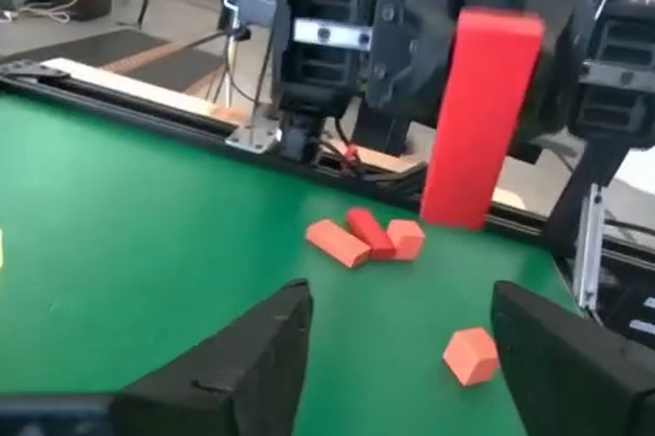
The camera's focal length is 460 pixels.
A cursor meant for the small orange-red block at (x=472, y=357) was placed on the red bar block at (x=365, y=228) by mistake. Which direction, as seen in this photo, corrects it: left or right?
right
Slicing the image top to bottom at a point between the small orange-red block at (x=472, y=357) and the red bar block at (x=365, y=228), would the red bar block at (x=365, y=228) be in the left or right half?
left
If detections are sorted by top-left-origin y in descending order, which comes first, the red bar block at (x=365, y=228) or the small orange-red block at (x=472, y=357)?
the small orange-red block
